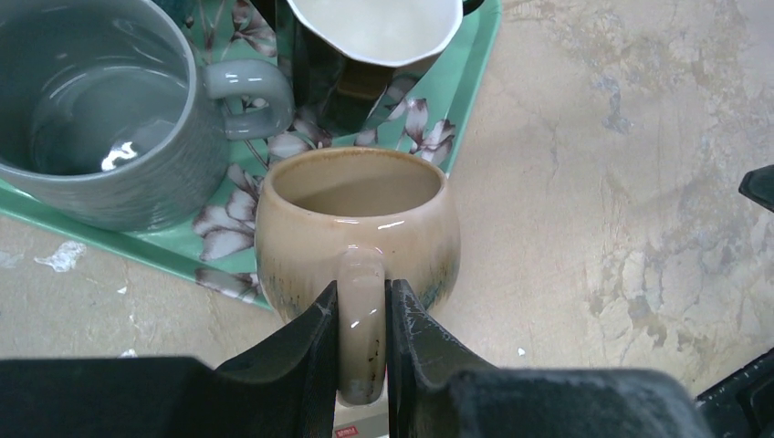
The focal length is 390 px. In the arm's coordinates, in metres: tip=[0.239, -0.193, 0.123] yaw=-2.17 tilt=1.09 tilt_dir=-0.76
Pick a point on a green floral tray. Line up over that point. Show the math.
Green floral tray: pixel (200, 250)
Spot straight below the gripper: (372, 289)
Error right in the picture ≈ -0.078 m
Error up in the picture ≈ 0.027 m
Picture right, in the arm's axes = (cos(yaw), sin(yaw)) = (cos(-2.17), sin(-2.17)) = (-0.564, -0.826)
Picture up, in the arm's axes = (-sin(yaw), cos(yaw)) = (0.826, -0.564)
Move = error right × picture right + error up × picture up = -0.078 × (-0.564, -0.826) + 0.027 × (0.826, -0.564) = (0.066, 0.049) m
Target = tip + move = (0.239, -0.193) + (0.066, 0.049) = (0.305, -0.144) m
Length of the move = √(0.066² + 0.049²) = 0.082 m
Already lined up (within 0.02 m)? 0.082 ≥ 0.02, so no
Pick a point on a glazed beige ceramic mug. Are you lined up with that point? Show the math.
Glazed beige ceramic mug: pixel (359, 225)
Spot straight below the gripper: (372, 289)
Error right in the picture ≈ -0.006 m
Error up in the picture ≈ 0.024 m
Picture right, in the arm's axes = (cos(yaw), sin(yaw)) = (cos(-2.17), sin(-2.17)) = (-0.564, -0.826)
Picture up, in the arm's axes = (-sin(yaw), cos(yaw)) = (0.826, -0.564)
Move = error right × picture right + error up × picture up = -0.006 × (-0.564, -0.826) + 0.024 × (0.826, -0.564) = (0.023, -0.009) m
Target = tip + move = (0.239, -0.193) + (0.023, -0.009) = (0.262, -0.202) m
Length of the move = √(0.023² + (-0.009)²) = 0.025 m
Lined up (within 0.02 m)? 0.025 ≥ 0.02, so no
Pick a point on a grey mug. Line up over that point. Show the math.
Grey mug: pixel (120, 127)
Spot straight below the gripper: (372, 289)
Error right in the picture ≈ -0.127 m
Error up in the picture ≈ 0.096 m
Picture right, in the arm's axes = (cos(yaw), sin(yaw)) = (cos(-2.17), sin(-2.17)) = (-0.564, -0.826)
Picture up, in the arm's axes = (-sin(yaw), cos(yaw)) = (0.826, -0.564)
Move = error right × picture right + error up × picture up = -0.127 × (-0.564, -0.826) + 0.096 × (0.826, -0.564) = (0.151, 0.051) m
Target = tip + move = (0.239, -0.193) + (0.151, 0.051) = (0.390, -0.142) m
Length of the move = √(0.151² + 0.051²) = 0.159 m
Already lined up (within 0.02 m)? 0.159 ≥ 0.02, so no
